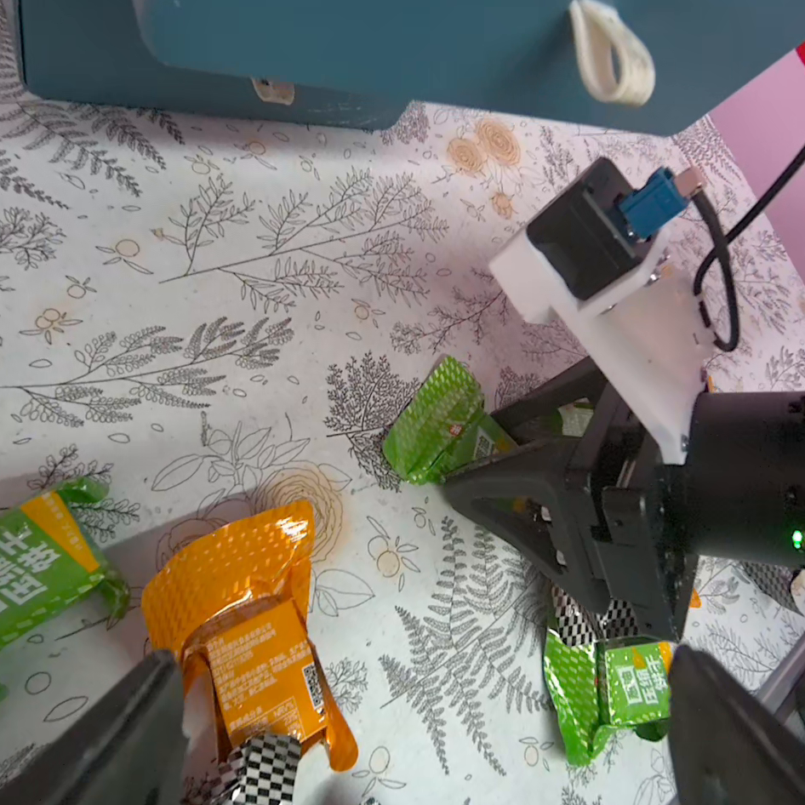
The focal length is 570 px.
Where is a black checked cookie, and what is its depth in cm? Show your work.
Position in the image: (259, 779)
Endpoints: (224, 782), (294, 793)
Span in pixels = sqrt((294 - 224)^2 + (793 - 782)^2) = 71 px
Physical span: about 2.1 cm
Distance = focal length * physical span / span in pixels = 570 * 2.1 / 71 = 16.9 cm
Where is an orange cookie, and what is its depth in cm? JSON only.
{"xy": [250, 613], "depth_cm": 19.2}
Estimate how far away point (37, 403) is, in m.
0.198
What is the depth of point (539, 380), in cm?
32.3
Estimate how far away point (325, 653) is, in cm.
21.3
